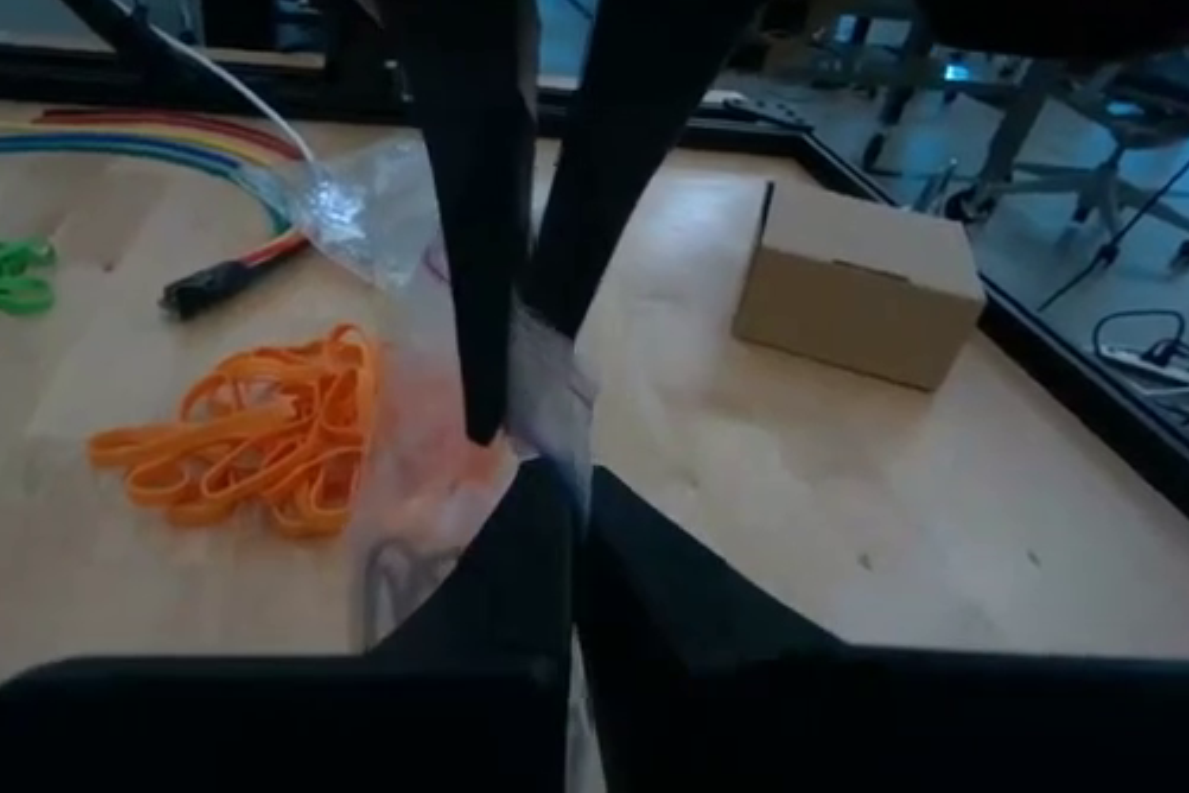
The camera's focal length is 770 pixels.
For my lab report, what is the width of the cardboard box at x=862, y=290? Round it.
Roughly 10 cm.
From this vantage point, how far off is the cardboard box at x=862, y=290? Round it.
Roughly 36 cm.
